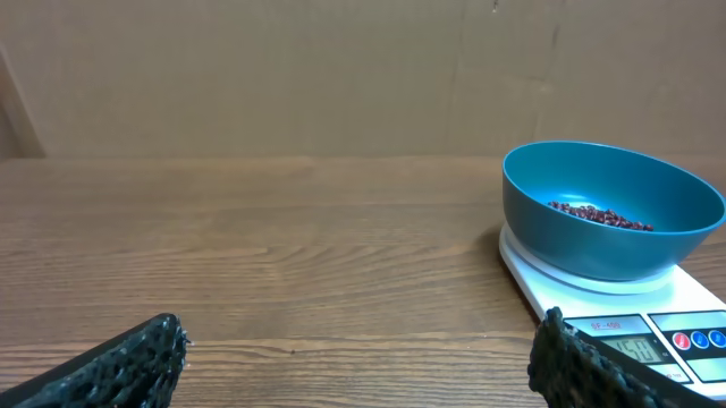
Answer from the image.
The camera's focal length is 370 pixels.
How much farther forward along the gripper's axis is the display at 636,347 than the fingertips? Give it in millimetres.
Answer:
121 mm.
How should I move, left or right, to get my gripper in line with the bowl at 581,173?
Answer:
Right.
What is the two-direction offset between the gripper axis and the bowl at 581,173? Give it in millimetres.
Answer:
Right by 231 mm, down by 69 mm.
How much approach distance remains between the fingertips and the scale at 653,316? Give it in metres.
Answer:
0.146 m.
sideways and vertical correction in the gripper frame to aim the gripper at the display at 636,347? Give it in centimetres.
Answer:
Right by 19.8 cm, down by 13.6 cm.
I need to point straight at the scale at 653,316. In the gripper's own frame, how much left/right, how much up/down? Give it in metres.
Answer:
Right by 0.226 m, down by 0.131 m.
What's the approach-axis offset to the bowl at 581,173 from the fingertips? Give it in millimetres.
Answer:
293 mm.
